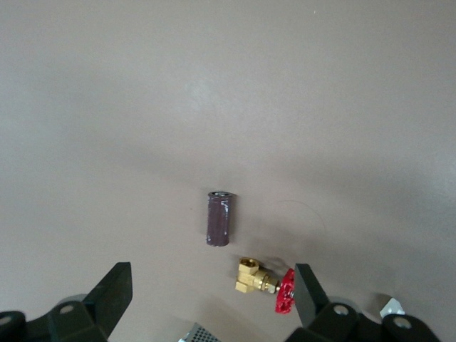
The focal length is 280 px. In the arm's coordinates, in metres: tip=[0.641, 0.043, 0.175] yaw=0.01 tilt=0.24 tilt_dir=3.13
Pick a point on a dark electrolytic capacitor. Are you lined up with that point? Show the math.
Dark electrolytic capacitor: pixel (221, 199)
Where the gripper would land: (256, 212)
Gap right in the image ≈ -0.038 m
Gap up in the image ≈ 0.019 m
Image right, in the arm's axes = (cos(yaw), sin(yaw)) = (cos(0.01), sin(0.01)) = (1.000, 0.010)
Image up, in the arm's axes = (-sin(yaw), cos(yaw)) = (-0.010, 1.000)
Move = gap right × image right + gap up × image up = -0.038 × (1.000, 0.010) + 0.019 × (-0.010, 1.000) = (-0.038, 0.019) m
Target = tip + move = (0.641, 0.043) + (-0.038, 0.019) = (0.603, 0.062) m
Distance to move = √((-0.038)² + 0.019²) = 0.042 m
Lined up (within 0.02 m)? 0.042 ≥ 0.02, so no
